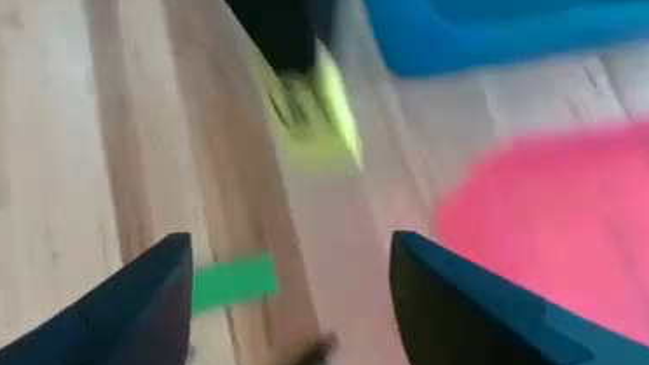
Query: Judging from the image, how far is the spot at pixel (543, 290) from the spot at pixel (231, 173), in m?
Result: That's roughly 0.179 meters.
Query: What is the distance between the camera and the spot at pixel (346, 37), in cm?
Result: That's 33.9 centimeters.
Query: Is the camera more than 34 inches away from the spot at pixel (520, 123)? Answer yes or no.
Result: no
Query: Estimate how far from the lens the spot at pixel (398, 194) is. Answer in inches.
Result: Depth: 12.5 inches.
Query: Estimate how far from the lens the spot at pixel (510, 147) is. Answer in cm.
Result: Somewhere near 34.6 centimeters.
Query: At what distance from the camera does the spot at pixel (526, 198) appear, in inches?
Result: Depth: 13.3 inches.
